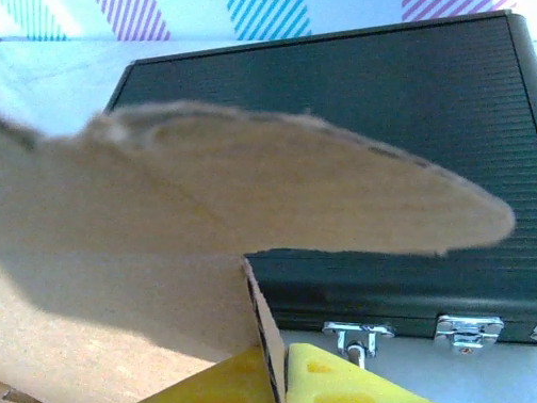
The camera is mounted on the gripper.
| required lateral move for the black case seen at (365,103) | right |
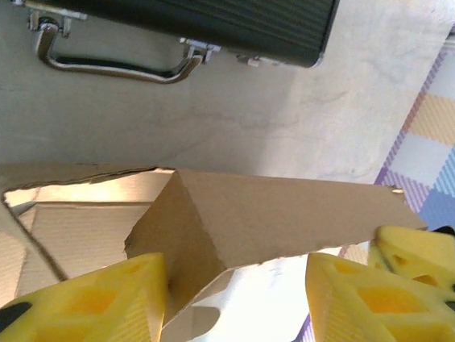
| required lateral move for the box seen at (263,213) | right |
